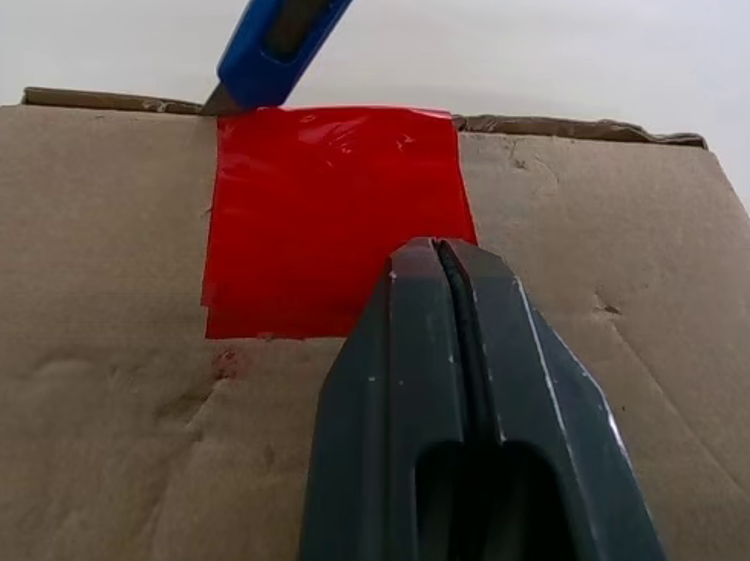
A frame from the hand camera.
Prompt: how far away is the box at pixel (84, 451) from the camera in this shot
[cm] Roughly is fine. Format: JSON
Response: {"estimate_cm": 8}

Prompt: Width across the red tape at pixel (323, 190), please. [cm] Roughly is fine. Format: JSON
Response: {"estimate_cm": 5}

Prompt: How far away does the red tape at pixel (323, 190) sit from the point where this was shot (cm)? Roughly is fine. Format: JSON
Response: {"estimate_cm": 11}

